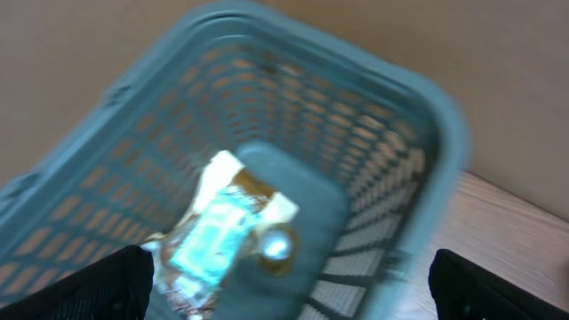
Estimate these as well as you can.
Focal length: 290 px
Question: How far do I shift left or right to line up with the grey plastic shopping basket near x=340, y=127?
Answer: 6.9 cm right

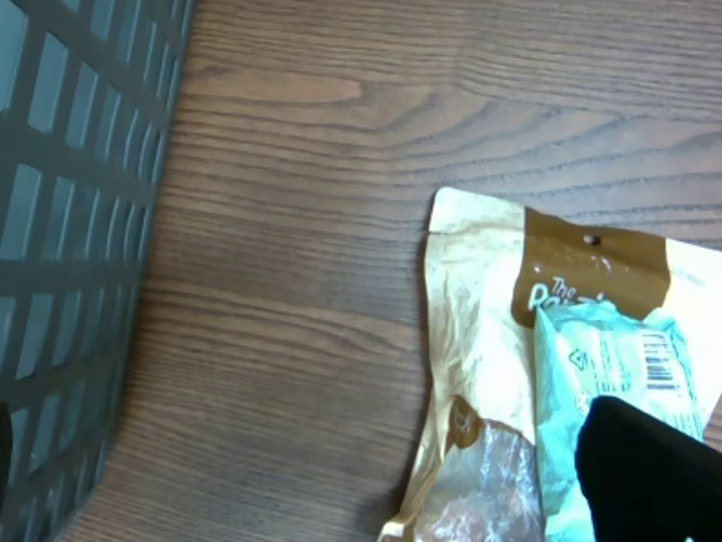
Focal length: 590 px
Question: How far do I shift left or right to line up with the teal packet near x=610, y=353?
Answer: 13.8 cm right

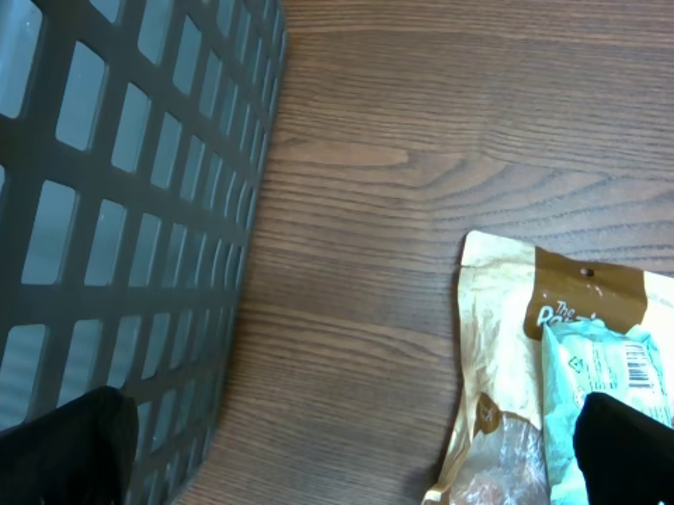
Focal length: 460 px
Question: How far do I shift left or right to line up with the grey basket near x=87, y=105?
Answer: 6.8 cm left

